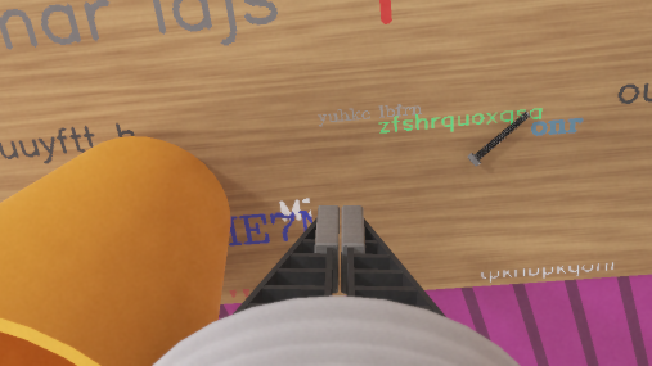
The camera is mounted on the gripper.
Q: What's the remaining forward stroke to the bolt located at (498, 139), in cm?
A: 3.5 cm
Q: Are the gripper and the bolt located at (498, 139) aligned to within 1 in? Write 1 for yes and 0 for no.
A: 0
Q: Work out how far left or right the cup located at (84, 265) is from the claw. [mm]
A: Left by 55 mm
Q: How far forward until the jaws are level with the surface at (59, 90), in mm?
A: 41 mm
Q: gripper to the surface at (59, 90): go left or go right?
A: Left
